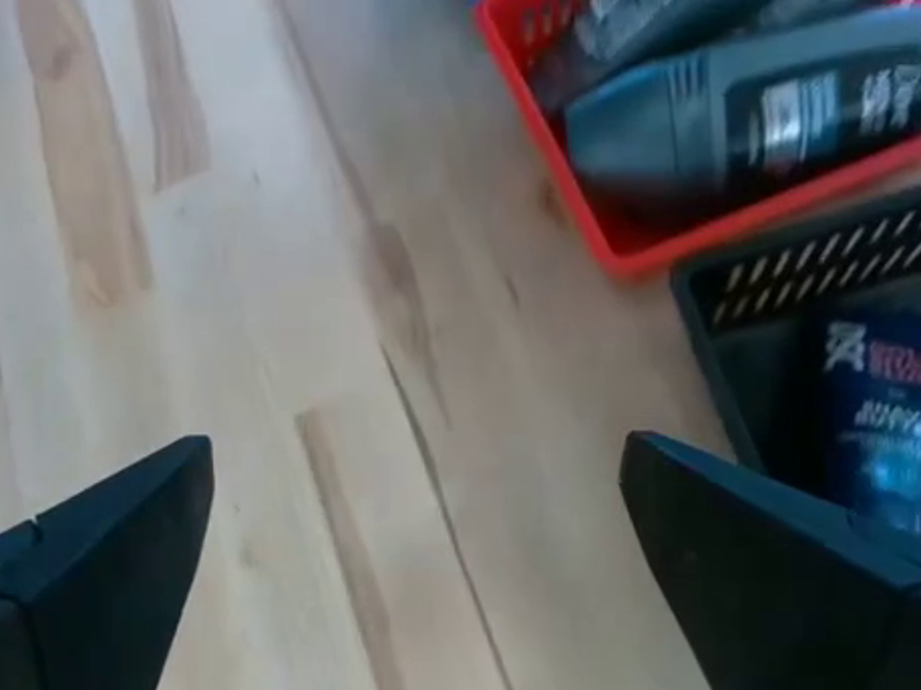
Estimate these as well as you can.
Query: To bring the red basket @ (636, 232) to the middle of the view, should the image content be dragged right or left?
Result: left
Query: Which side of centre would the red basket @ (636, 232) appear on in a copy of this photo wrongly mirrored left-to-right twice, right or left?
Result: right
